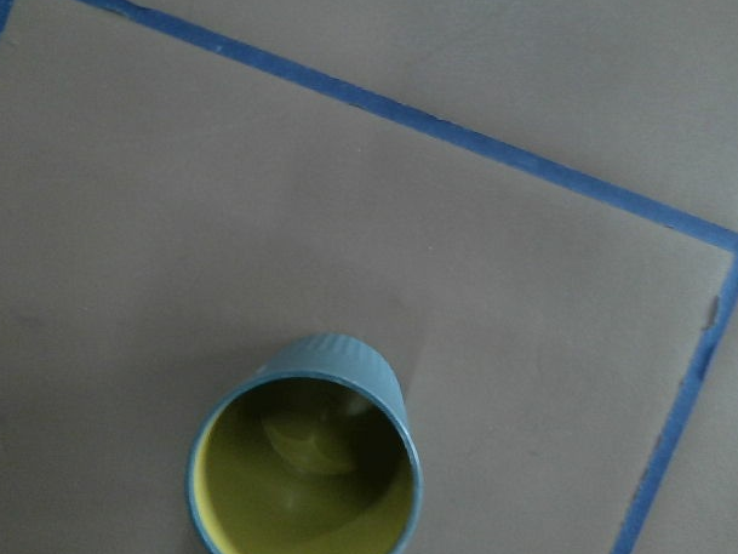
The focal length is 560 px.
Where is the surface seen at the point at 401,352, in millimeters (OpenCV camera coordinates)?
(17, 39, 292)

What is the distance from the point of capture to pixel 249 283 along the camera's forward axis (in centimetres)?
29.1

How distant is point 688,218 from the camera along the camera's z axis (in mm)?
284

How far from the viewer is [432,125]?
28.4cm

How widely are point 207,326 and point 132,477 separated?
91 millimetres

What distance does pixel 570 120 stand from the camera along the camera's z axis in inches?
11.11

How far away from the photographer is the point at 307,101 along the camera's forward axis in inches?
11.22

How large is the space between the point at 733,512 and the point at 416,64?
0.286 m

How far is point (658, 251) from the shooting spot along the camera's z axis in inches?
11.24

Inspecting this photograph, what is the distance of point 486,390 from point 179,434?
0.163 meters

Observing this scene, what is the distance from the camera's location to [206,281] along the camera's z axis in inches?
11.49

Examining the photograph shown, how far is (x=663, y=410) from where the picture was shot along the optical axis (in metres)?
0.291

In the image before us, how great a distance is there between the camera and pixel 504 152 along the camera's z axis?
0.284 meters

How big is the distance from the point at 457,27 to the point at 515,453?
0.221 m

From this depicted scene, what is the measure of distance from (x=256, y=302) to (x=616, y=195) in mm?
192

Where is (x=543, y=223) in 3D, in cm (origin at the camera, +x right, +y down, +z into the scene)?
(8.9, -2.7, 28.6)

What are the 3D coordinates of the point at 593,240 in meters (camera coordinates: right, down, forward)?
(0.114, -0.019, 0.286)

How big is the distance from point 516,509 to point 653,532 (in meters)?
0.073
